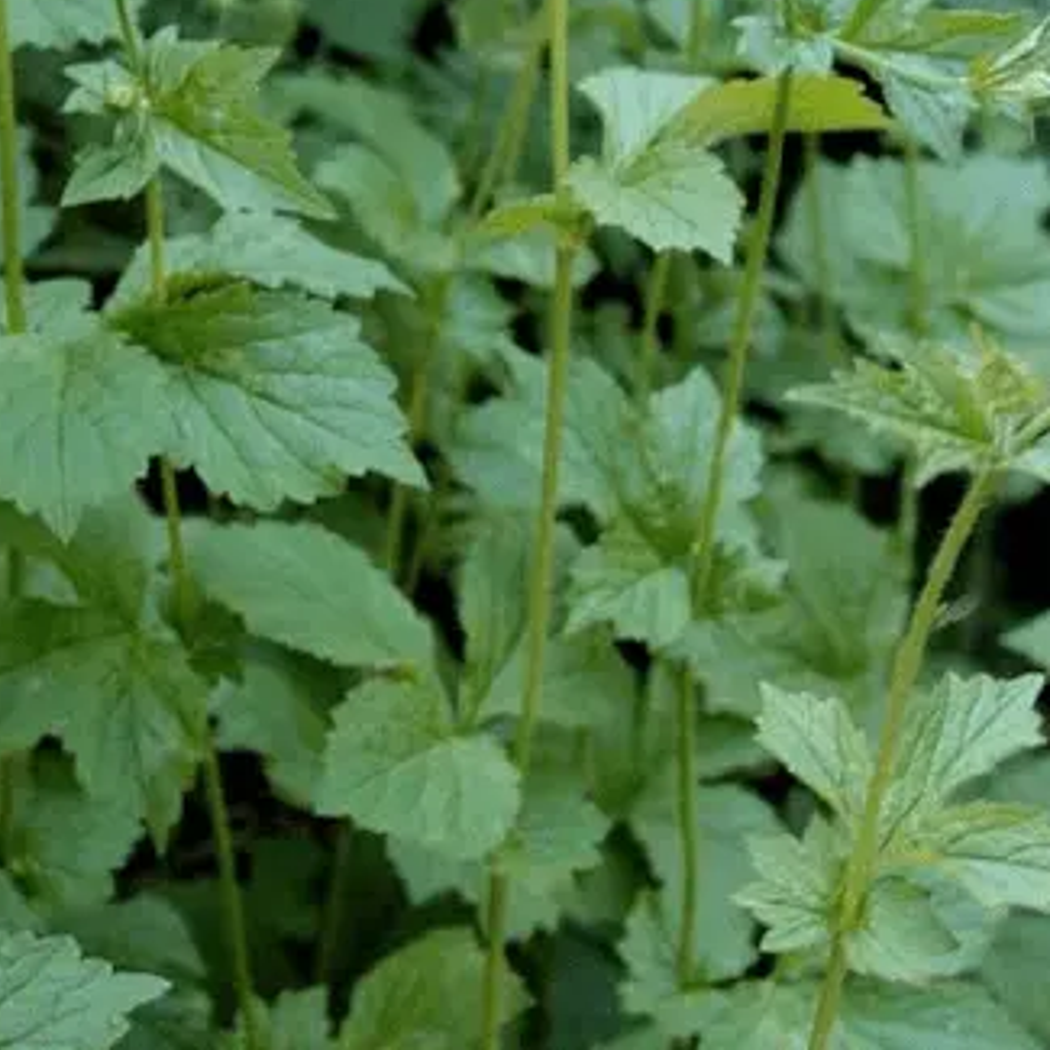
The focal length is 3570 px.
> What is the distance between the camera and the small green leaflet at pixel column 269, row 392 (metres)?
0.37 metres
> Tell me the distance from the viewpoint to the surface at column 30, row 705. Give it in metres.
0.39 metres
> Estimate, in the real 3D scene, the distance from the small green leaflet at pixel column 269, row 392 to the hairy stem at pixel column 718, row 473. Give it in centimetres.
5 centimetres
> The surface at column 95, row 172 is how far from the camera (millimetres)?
365 millimetres
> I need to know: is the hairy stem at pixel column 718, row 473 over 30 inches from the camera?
no
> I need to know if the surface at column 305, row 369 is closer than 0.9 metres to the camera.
yes
